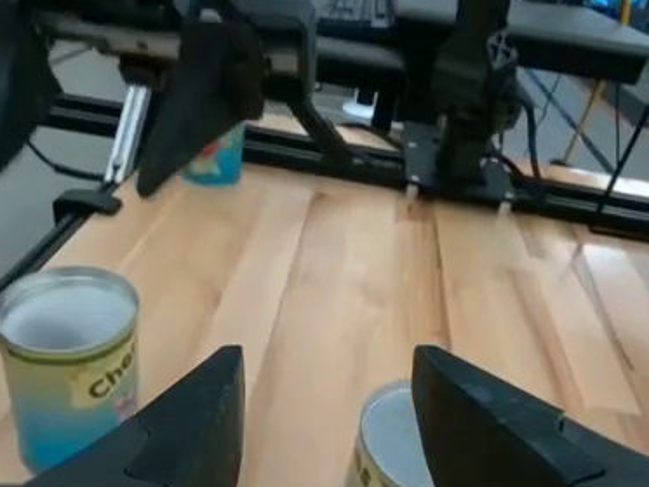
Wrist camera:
Depth-wise, along the approach, the can near 68,308 lies in front of the fingers by 15.2 cm.
Measured against the claw, the can near 68,308 lies left.
